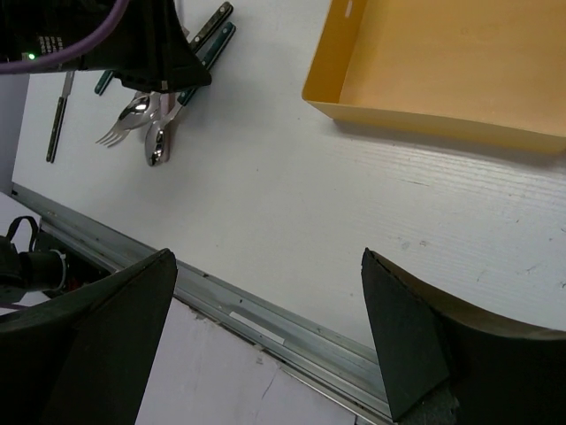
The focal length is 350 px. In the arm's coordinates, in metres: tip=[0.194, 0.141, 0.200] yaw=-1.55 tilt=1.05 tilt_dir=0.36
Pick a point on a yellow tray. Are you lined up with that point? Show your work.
Yellow tray: pixel (472, 70)
Spot straight below the gripper: (382, 249)
Offset right in the picture ≈ 0.078 m
Offset up in the picture ≈ 0.148 m
Picture right, in the arm's axes = (cos(yaw), sin(yaw)) = (cos(-1.55), sin(-1.55)) = (0.021, -1.000)
Picture up, in the arm's axes = (-sin(yaw), cos(yaw)) = (1.000, 0.021)
Move = offset right × picture right + offset up × picture up = 0.078 × (0.021, -1.000) + 0.148 × (1.000, 0.021) = (0.150, -0.075) m
Goal = tip + move = (0.194, 0.141) + (0.150, -0.075) = (0.344, 0.066) m
Length of the move = √(0.150² + (-0.075)²) = 0.168 m
Lined up (within 0.02 m)? 0.168 ≥ 0.02, so no
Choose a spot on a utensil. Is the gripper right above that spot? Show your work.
Utensil: pixel (156, 137)
Spot straight below the gripper: (382, 249)
Offset right in the picture ≈ -0.289 m
Offset up in the picture ≈ 0.143 m
Picture right, in the arm's axes = (cos(yaw), sin(yaw)) = (cos(-1.55), sin(-1.55)) = (0.021, -1.000)
Picture up, in the arm's axes = (-sin(yaw), cos(yaw)) = (1.000, 0.021)
Move = offset right × picture right + offset up × picture up = -0.289 × (0.021, -1.000) + 0.143 × (1.000, 0.021) = (0.137, 0.292) m
Goal = tip + move = (0.194, 0.141) + (0.137, 0.292) = (0.331, 0.433) m
Length of the move = √(0.137² + 0.292²) = 0.323 m
Lined up (within 0.02 m)? 0.323 ≥ 0.02, so no
